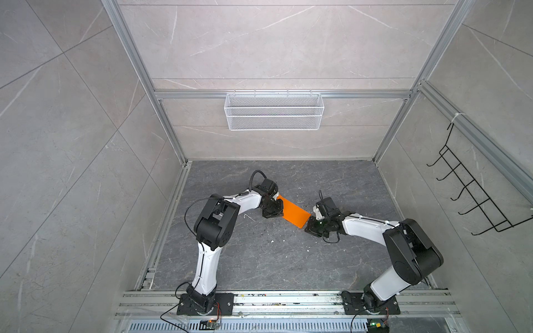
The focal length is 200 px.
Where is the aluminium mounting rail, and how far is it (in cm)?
(143, 303), 76.3 cm
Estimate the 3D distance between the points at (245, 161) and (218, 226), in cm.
72.3
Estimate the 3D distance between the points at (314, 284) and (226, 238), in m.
0.449
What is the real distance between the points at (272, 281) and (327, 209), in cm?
36.5
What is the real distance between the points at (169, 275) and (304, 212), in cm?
64.9
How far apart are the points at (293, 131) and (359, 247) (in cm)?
66.0
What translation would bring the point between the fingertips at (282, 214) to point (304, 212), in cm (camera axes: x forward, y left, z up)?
2.0, -11.2, 1.0
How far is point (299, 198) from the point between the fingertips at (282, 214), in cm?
13.2
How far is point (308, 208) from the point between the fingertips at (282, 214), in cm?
13.9
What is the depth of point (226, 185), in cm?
111.3
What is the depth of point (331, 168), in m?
1.198
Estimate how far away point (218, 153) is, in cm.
124.5
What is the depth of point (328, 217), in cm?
74.3
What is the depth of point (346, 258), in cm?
86.3
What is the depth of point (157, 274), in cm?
82.4
